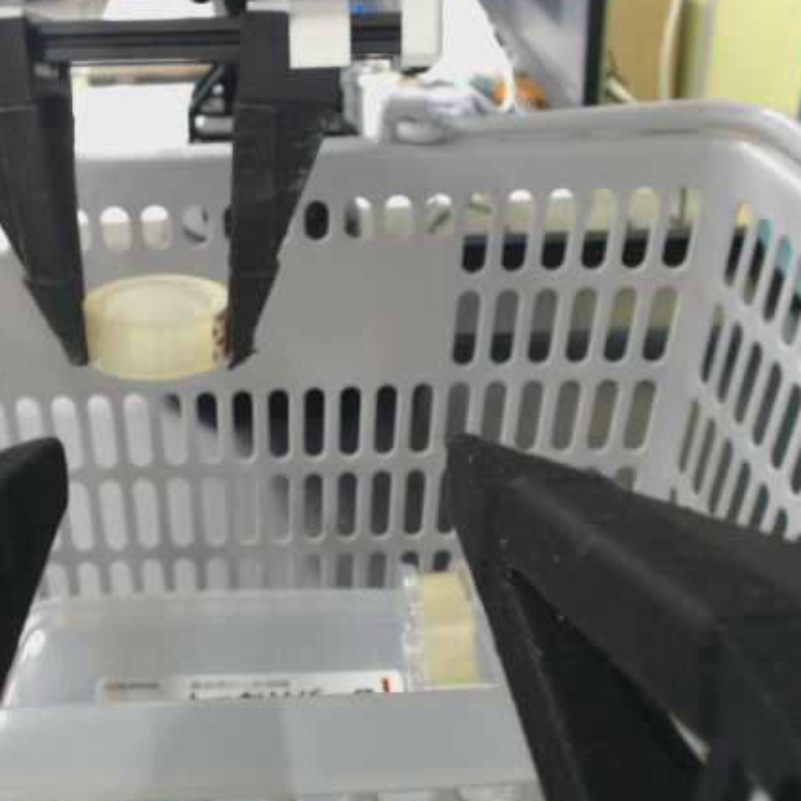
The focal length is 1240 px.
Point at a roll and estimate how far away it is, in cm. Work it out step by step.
Location: (163, 323)
Endpoints: (86, 328), (225, 328)
Size in pixels = 225 − 86 = 139 px
True size ≈ 3.2 cm
Distance = focal length × true size / size in pixels = 1240 × 3.2 / 139 = 28.5 cm
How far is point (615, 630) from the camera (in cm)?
11.1
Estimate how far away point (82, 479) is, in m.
0.423
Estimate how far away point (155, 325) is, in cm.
28.7
